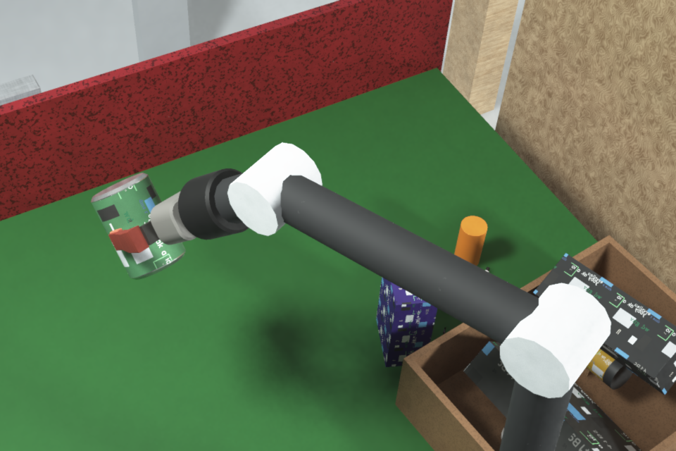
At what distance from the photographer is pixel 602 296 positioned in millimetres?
1434

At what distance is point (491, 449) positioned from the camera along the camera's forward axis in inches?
52.13

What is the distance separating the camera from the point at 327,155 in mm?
1820

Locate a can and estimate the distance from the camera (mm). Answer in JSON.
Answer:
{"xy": [132, 212], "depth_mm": 1197}

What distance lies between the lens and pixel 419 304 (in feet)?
4.682

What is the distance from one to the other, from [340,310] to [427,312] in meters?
0.200

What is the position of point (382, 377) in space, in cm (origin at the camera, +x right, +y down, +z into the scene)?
(6.6, 22.4, 152.8)

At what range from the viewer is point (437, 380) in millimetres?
1508

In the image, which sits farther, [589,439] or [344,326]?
[344,326]

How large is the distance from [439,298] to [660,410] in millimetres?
743

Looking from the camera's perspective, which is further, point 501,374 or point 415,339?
point 415,339

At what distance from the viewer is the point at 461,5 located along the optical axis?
2.621 metres

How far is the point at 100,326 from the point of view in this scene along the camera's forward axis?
1560 millimetres

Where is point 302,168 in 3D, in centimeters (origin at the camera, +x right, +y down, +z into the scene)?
(-3.6, -5.7, 103.3)

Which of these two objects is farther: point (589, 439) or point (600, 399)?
point (600, 399)

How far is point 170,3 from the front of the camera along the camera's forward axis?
2625 millimetres

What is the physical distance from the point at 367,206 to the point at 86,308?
0.490 m

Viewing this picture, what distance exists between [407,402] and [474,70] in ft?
4.607
